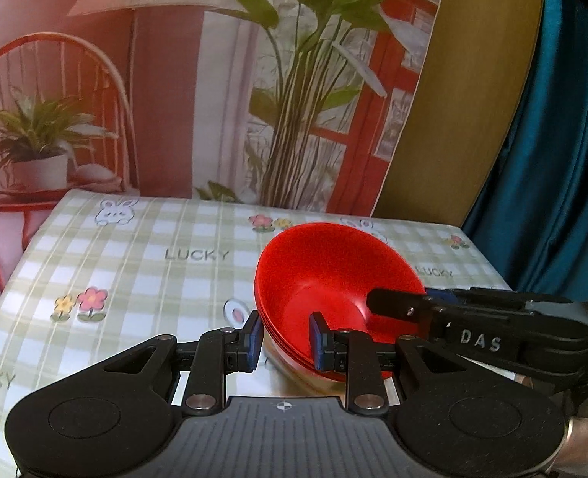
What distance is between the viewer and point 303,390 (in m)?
0.27

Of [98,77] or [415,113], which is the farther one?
[415,113]

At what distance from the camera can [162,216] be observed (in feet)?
1.48

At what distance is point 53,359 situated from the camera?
0.21 m

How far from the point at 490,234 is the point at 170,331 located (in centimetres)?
75.9

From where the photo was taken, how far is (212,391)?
6.4 centimetres

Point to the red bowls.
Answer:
(336, 282)

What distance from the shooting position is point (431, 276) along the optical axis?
482mm

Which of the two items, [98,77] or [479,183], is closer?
[98,77]

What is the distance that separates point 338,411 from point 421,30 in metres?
0.59

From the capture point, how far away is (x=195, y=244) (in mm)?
417

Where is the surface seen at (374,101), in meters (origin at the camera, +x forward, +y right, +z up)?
(0.480, 0.152, 0.259)

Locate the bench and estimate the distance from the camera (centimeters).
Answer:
(137, 266), 35.2 centimeters

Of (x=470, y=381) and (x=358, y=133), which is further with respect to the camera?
(x=358, y=133)

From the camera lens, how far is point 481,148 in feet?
1.90

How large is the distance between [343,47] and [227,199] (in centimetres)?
37.9

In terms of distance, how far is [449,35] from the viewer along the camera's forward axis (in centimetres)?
41.5

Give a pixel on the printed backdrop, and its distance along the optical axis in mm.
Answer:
[214, 106], 438 mm

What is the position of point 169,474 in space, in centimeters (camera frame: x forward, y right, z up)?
(3.4, -2.2, -4.2)

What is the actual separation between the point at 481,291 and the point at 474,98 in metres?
0.55
